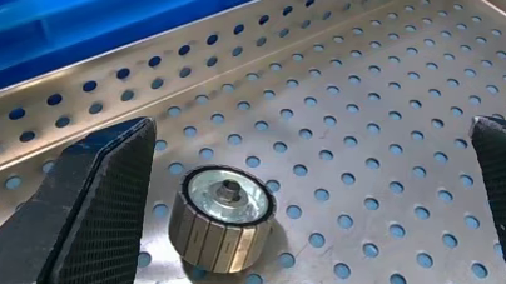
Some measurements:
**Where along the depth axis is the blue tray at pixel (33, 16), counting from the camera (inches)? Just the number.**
7.4

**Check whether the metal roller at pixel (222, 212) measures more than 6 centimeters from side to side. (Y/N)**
N.

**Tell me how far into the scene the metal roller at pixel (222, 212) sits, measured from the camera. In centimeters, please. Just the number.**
16.5

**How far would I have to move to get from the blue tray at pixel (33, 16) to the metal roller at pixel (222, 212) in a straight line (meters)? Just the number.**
0.104

